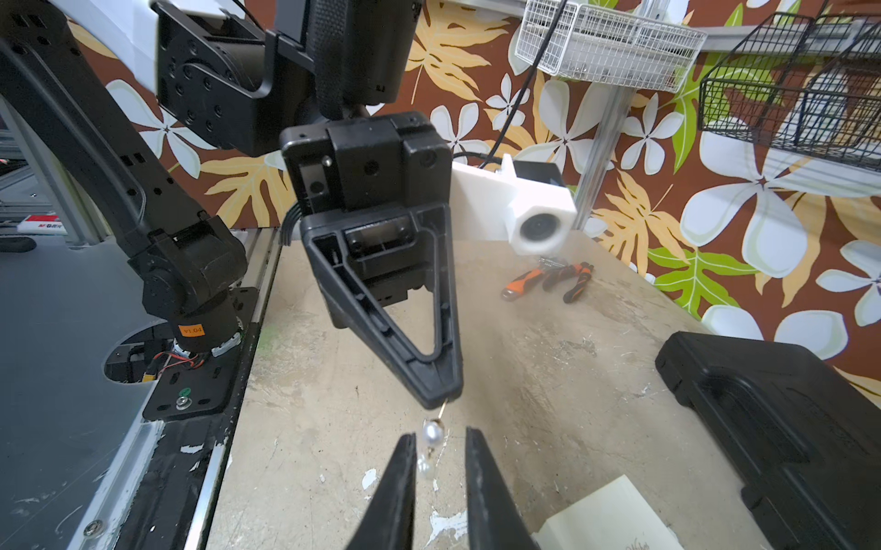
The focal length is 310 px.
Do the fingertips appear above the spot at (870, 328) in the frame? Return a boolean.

false

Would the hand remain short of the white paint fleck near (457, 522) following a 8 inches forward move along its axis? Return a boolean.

false

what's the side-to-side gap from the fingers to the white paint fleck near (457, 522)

0.6 inches right

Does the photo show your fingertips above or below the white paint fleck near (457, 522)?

above

